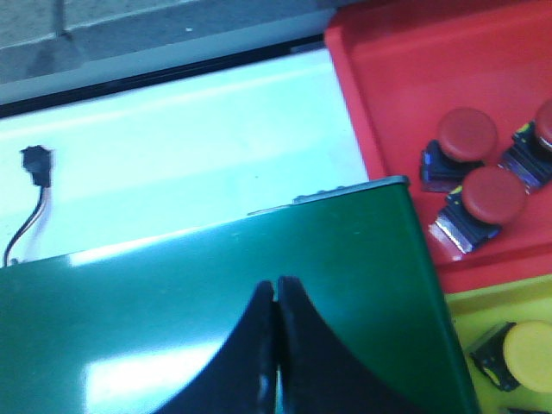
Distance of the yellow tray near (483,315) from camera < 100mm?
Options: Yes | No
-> No
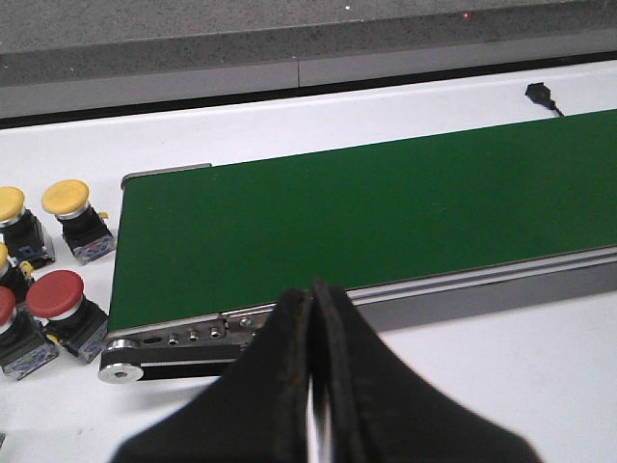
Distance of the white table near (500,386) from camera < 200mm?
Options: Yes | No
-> No
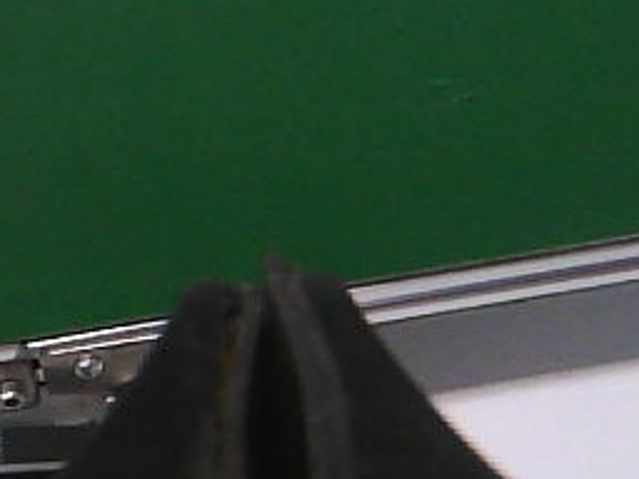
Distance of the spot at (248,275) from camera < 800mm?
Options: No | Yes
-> Yes
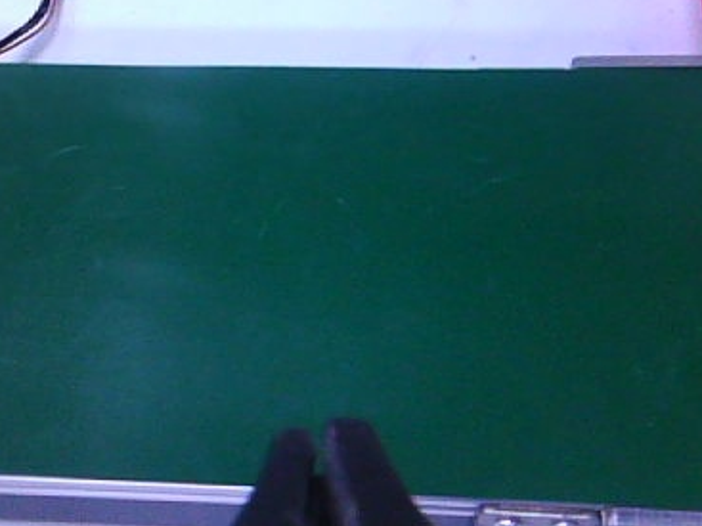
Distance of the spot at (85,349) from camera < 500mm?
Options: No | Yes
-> Yes
